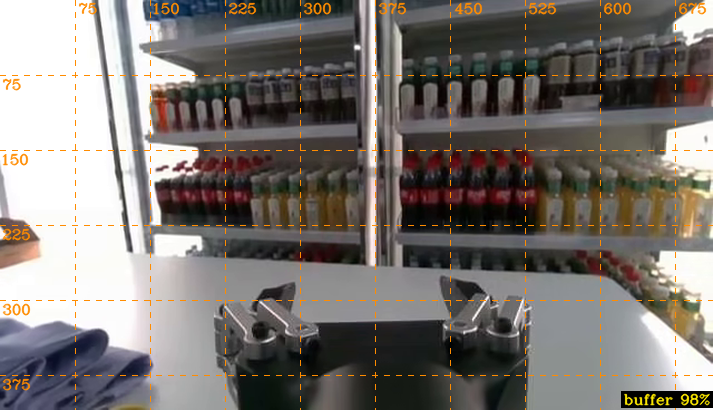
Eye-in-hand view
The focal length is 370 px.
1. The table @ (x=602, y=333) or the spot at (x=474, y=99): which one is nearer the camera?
the table @ (x=602, y=333)
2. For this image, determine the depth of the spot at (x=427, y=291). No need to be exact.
59 centimetres
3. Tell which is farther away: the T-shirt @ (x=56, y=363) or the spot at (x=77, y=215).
the spot at (x=77, y=215)
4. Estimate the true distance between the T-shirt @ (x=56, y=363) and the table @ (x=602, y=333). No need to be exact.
60 centimetres
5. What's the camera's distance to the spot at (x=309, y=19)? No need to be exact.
123 centimetres
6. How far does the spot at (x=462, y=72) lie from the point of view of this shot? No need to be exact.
113 centimetres
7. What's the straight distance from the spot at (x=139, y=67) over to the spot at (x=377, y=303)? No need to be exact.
213 centimetres
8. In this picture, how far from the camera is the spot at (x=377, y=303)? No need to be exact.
56 centimetres
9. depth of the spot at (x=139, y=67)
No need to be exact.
203 centimetres
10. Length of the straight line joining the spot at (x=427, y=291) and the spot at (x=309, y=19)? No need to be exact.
103 centimetres
